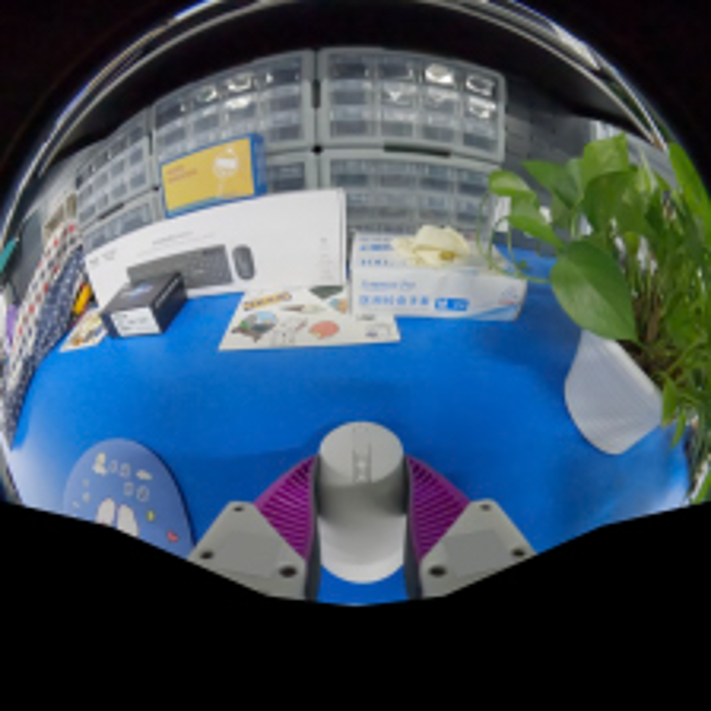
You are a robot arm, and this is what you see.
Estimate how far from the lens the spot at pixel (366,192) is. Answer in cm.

36cm

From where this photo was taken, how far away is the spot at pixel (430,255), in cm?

30cm

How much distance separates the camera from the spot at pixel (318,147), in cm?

30cm

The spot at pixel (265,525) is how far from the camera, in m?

0.08m

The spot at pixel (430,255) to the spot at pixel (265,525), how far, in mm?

299mm

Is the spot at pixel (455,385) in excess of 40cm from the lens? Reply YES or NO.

NO

